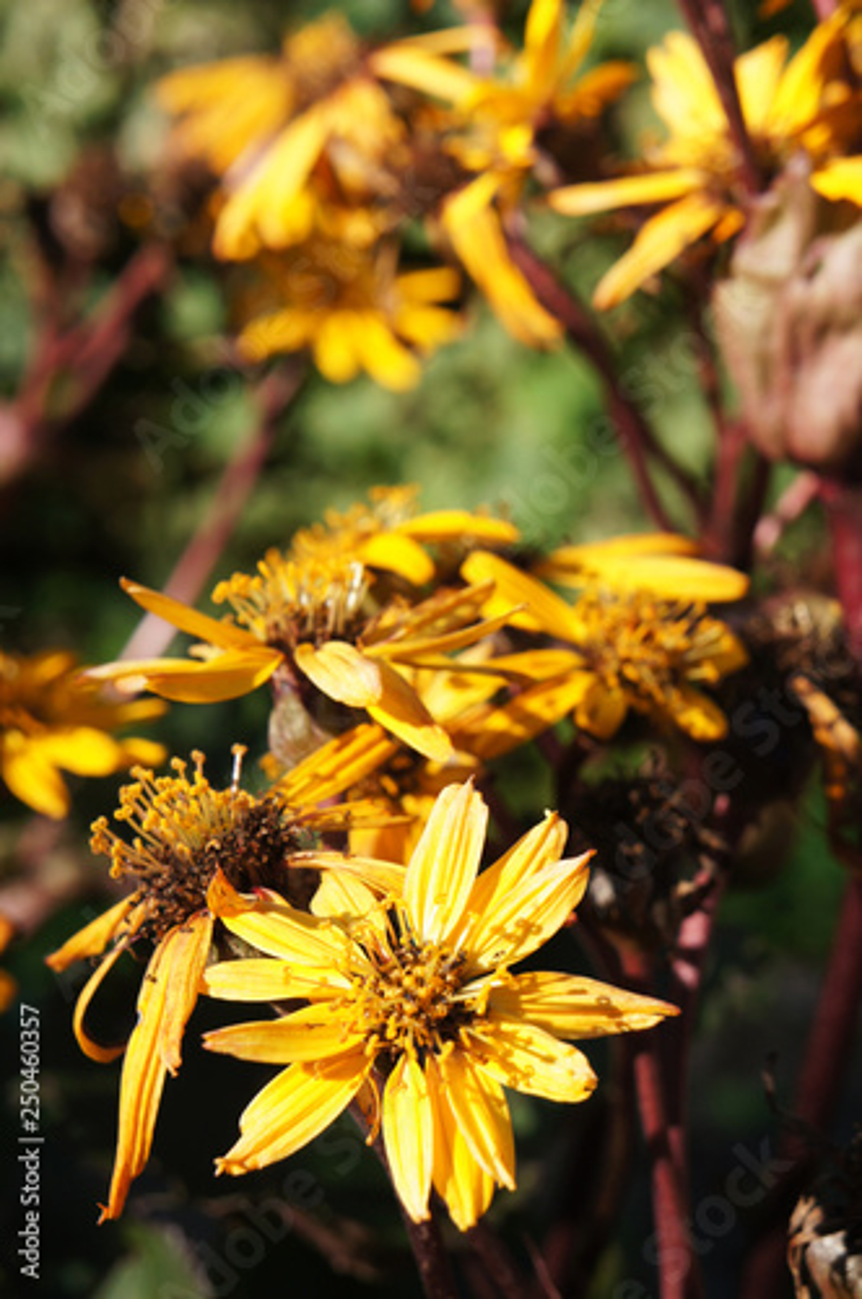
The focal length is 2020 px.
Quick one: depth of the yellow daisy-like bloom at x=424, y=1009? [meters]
0.308 m
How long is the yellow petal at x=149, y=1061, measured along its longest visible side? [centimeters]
4.5 cm
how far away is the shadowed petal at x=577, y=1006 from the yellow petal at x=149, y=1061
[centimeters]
6.6 cm
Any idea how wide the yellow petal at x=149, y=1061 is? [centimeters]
0.8 cm
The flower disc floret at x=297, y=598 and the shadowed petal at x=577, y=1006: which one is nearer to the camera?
The shadowed petal
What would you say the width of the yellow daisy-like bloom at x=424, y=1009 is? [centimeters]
6.9 cm
